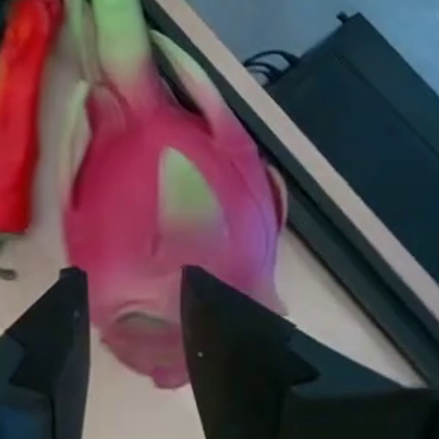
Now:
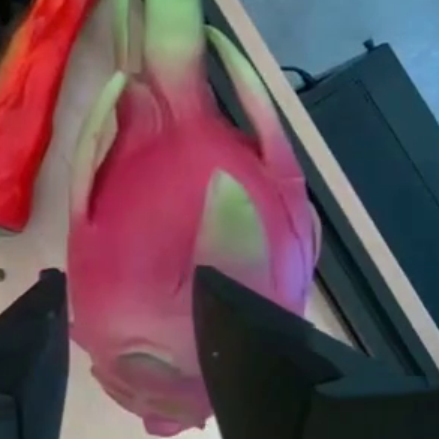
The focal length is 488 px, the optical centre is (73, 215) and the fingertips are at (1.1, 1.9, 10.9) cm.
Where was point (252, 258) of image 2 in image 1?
[207, 218]
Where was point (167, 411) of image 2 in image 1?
[168, 362]
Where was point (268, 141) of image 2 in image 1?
[215, 119]
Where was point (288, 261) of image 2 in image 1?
[245, 219]
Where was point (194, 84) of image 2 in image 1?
[145, 81]
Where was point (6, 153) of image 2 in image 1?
[1, 167]
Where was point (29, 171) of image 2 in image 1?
[23, 180]
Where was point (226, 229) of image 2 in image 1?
[182, 197]
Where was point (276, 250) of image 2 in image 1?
[231, 210]
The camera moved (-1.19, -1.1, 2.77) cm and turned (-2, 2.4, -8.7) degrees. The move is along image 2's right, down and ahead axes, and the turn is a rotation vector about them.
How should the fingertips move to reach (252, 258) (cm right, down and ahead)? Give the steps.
In image 1: (207, 218)
Lens distortion: small
With the camera's turn undone = (207, 218) rotated by (2, -2.4, 8.7) degrees = (185, 220)
Disparity in x = 185 - 252 = -67 px
Pixels from centre = 185 - 73 = 112 px
Depth = (focal length × move right - pixels from centre × move ahead) / disparity = (488 × (-1.19) - 112 × 2.77) / (-67) = (-580.72 - 310.24) / (-67) = -890.96 / (-67) = 13.3 cm
Right of the camera = (x - centre x) × depth / focal length = (252 - 73) × 13.3 / 488 = 4.9 cm
Down from the camera = (y - centre y) × depth / focal length = (258 - 215) × 13.3 / 488 = 1.2 cm
Offset = (right, down, depth) - fingertips = (4.9, 1.2, 13.3) - (1.1, 1.9, 10.9) = (3.8, -0.7, 2.4) cm
Between the fingers? no
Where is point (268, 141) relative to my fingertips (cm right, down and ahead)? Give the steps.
In image 1: (215, 119)
Lens distortion: small
With the camera's turn undone = (215, 119) rotated by (2, -2.4, 8.7) degrees = (208, 123)
Disparity in x = 208 - 268 = -60 px
Pixels from centre = 208 - 73 = 135 px
Depth = (focal length × move right - pixels from centre × move ahead) / disparity = (488 × (-1.19) - 135 × 2.77) / (-60) = (-580.72 - 373.95) / (-60) = -954.67 / (-60) = 15.9 cm
Right of the camera = (x - centre x) × depth / focal length = (268 - 73) × 15.9 / 488 = 6.4 cm
Down from the camera = (y - centre y) × depth / focal length = (141 - 215) × 15.9 / 488 = -2.4 cm
Offset = (right, down, depth) - fingertips = (6.4, -2.4, 15.9) - (1.1, 1.9, 10.9) = (5.3, -4.3, 5.0) cm
Between the fingers? no
